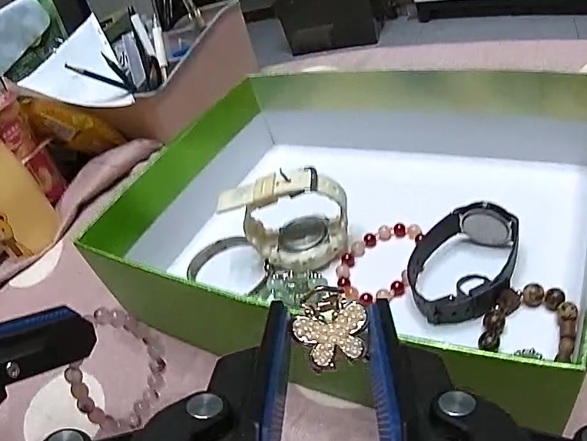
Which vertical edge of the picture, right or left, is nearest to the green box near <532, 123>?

Right

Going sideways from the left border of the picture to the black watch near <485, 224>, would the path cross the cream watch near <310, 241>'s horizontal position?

Yes

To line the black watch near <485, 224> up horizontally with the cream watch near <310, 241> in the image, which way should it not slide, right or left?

Right

